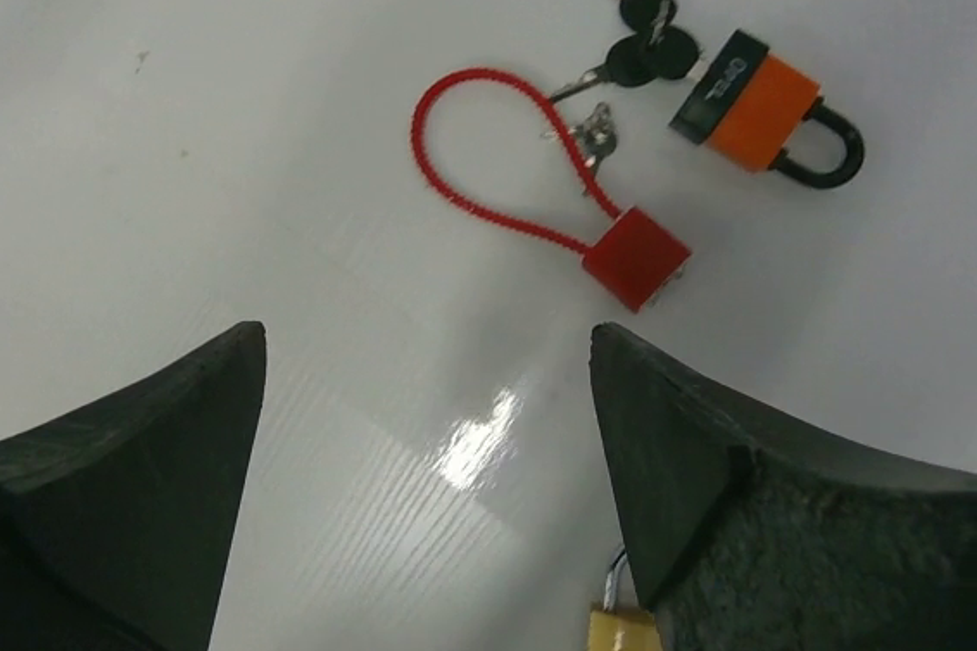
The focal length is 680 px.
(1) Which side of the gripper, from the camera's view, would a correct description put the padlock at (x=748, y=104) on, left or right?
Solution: right
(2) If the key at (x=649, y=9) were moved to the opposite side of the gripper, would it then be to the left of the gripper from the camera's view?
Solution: yes
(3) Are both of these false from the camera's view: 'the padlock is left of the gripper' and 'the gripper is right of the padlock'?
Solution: yes
